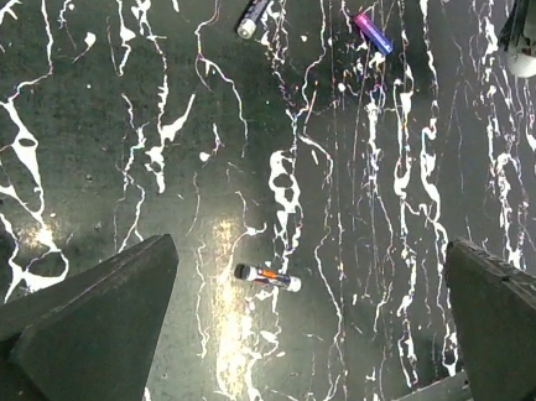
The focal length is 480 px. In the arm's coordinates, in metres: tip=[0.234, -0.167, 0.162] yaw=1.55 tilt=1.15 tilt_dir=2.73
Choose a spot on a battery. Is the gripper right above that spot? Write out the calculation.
Battery: at (258, 5)
Where the gripper would land: (127, 247)
Offset right in the picture ≈ 0.072 m
Offset up in the picture ≈ 0.164 m
Picture right, in the arm's axes = (cos(yaw), sin(yaw)) = (cos(1.55), sin(1.55)) = (0.021, 1.000)
Picture up, in the arm's axes = (-sin(yaw), cos(yaw)) = (-1.000, 0.021)
Move = offset right * picture right + offset up * picture up = 0.072 * (0.021, 1.000) + 0.164 * (-1.000, 0.021) = (-0.162, 0.075) m
New position = tip + move = (0.234, -0.167) + (-0.162, 0.075) = (0.072, -0.092) m
Length of the move = sqrt((-0.162)^2 + 0.075^2) = 0.179 m
Lined up (within 0.02 m)? 0.179 >= 0.02, so no
